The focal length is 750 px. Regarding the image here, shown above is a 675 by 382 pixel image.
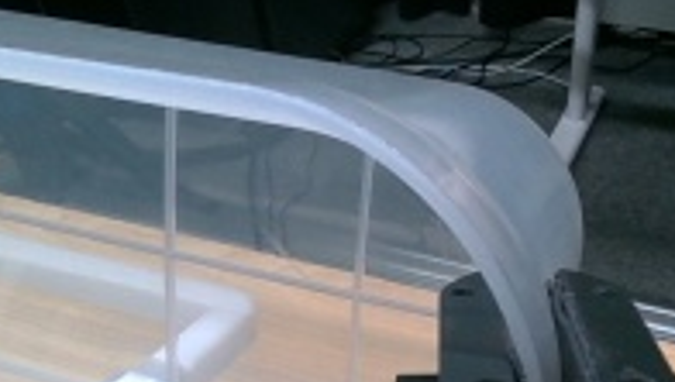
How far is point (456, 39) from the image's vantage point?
201.5 centimetres

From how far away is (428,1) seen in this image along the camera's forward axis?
212.2cm

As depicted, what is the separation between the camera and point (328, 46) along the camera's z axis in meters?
1.892

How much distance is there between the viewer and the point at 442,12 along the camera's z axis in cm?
213.4

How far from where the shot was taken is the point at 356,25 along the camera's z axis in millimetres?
2013

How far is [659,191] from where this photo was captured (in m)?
1.468

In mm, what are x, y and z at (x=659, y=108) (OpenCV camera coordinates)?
(759, -199, 1698)

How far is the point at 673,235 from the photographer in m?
1.363

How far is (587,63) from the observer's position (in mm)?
1562

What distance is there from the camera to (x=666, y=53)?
1.885 metres

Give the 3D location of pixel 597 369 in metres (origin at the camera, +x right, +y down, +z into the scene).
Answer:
(0.027, 0.019, 0.074)
